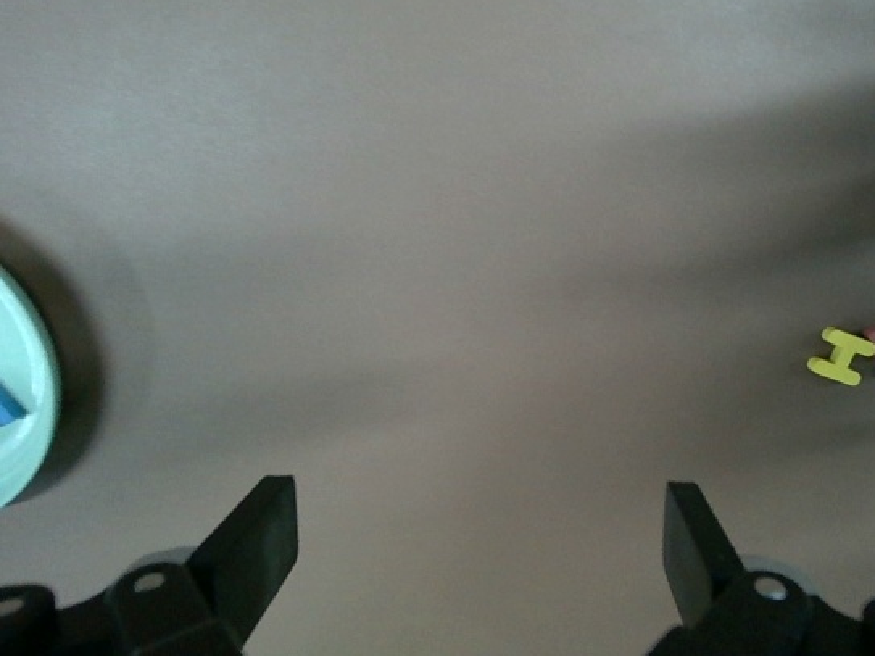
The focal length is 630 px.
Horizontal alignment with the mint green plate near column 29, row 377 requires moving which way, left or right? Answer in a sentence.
That's left.
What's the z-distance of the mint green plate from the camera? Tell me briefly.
Roughly 358 millimetres.
